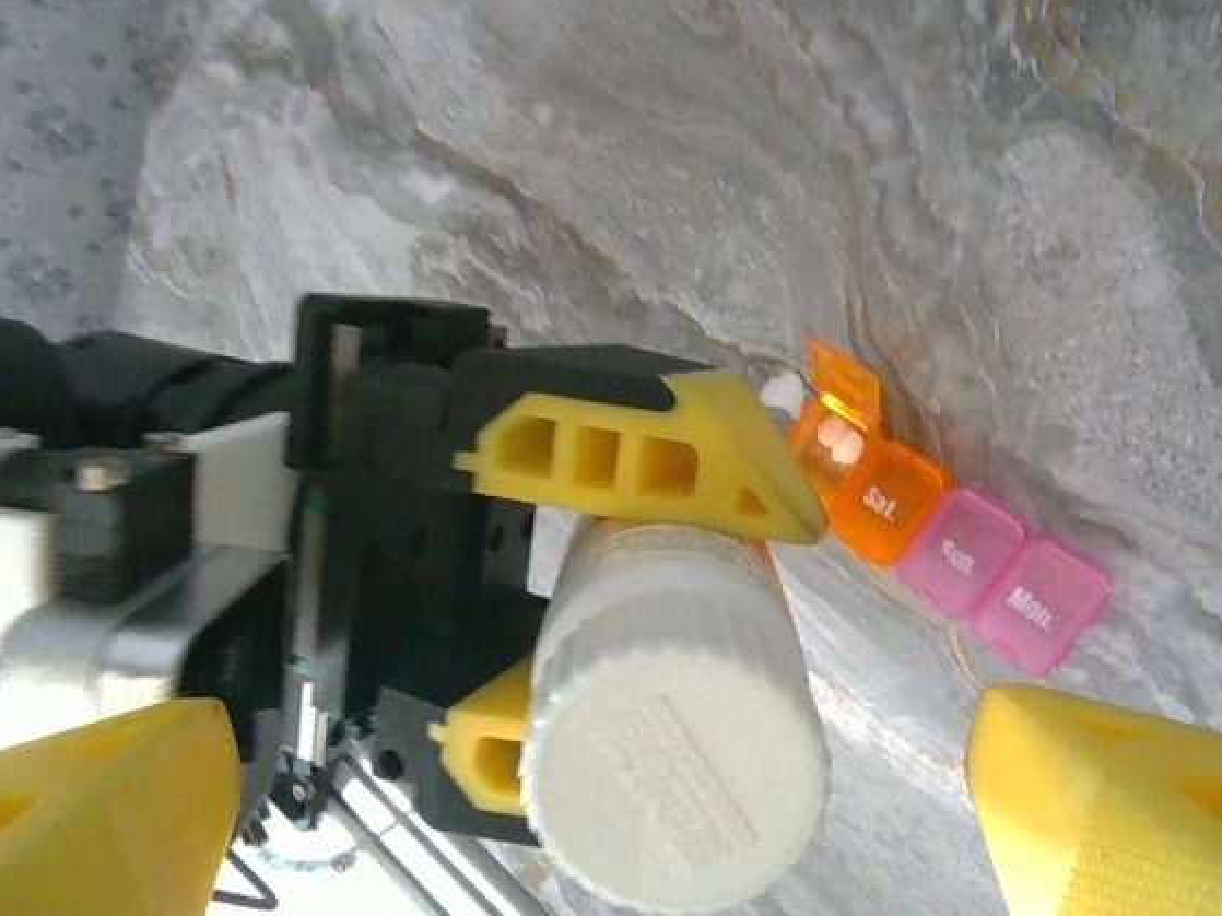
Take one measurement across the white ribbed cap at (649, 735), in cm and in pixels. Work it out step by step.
True size ~ 3.8 cm
Edge pixels: (527, 735), (823, 735)
Apparent size = 823 - 527 = 296 px
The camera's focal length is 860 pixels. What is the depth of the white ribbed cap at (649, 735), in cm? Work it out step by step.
Distance from the camera = focal length * true size / apparent size = 860 * 3.8 / 296 = 11.0 cm
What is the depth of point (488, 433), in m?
0.15
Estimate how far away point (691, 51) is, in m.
0.36
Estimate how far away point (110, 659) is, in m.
0.10
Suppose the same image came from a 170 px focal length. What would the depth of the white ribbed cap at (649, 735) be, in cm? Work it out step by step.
Distance from the camera = focal length * true size / apparent size = 170 * 3.8 / 296 = 2.2 cm
